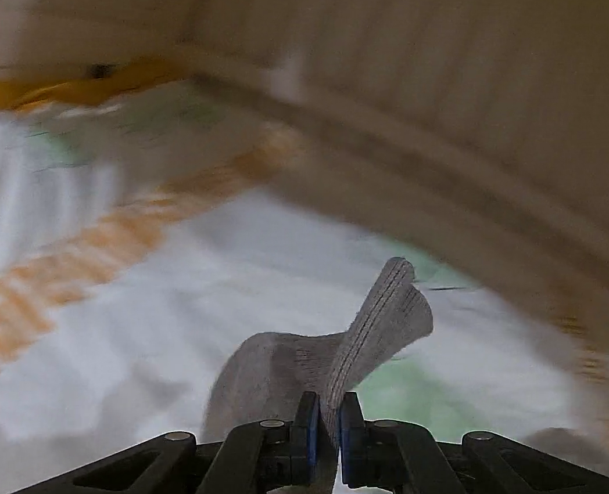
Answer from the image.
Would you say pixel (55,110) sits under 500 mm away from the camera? No.
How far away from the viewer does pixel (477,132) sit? Approximately 1068 mm.
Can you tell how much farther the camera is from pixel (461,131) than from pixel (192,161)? Approximately 249 mm.
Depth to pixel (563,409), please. Approximately 556 mm.
